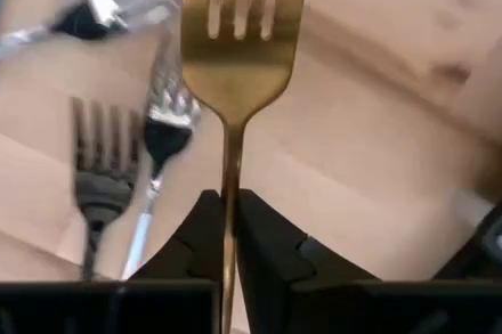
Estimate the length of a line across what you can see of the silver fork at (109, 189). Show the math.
Actual size ≈ 2.5 cm
Endpoints: (74, 189), (133, 189)
Apparent size = 133 - 74 = 59 px
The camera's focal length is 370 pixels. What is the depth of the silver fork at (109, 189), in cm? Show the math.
Distance = focal length * actual size / apparent size = 370 * 2.5 / 59 = 15.7 cm
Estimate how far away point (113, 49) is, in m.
0.136
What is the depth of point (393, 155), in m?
0.150
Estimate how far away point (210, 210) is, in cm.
9.0
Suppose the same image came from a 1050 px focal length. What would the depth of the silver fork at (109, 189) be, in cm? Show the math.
Distance = focal length * actual size / apparent size = 1050 * 2.5 / 59 = 44.5 cm
